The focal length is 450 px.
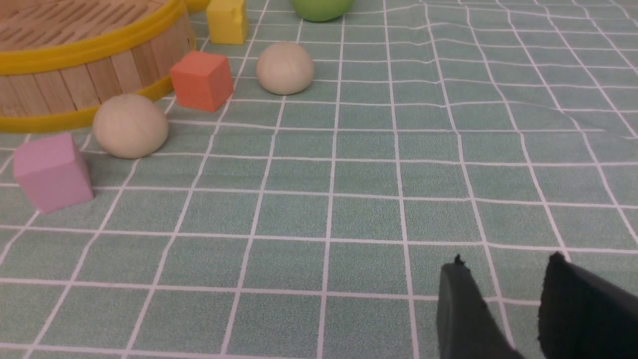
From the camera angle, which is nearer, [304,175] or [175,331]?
[175,331]

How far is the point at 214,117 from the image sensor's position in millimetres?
401

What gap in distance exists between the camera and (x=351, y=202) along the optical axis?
1.043ft

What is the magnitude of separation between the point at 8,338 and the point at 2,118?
0.706 ft

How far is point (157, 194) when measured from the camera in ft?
1.113

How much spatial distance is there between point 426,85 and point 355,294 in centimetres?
22.6

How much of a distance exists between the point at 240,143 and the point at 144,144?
0.251ft

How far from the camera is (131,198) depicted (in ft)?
1.110

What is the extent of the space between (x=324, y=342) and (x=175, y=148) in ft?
0.699

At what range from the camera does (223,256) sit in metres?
0.294

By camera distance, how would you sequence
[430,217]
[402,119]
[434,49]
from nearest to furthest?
[430,217] < [402,119] < [434,49]

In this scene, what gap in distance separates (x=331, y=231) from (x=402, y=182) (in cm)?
6.8

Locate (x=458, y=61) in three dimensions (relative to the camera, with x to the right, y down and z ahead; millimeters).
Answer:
(129, -125, 451)

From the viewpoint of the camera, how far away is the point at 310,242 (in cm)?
29.7

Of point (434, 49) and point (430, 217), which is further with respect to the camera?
point (434, 49)

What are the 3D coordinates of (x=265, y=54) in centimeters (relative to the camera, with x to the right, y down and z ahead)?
(-5.9, -12.7, 42.9)

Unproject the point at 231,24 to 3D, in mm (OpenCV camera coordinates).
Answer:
(-107, -180, 501)

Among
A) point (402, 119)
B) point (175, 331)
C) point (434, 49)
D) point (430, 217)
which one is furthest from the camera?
point (434, 49)

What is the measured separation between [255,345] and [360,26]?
37.7 cm

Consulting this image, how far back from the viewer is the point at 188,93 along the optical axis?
0.419 metres

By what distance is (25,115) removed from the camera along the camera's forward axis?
392 mm

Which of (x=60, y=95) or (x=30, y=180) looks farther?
(x=60, y=95)

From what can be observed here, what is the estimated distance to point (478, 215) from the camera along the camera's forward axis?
306mm
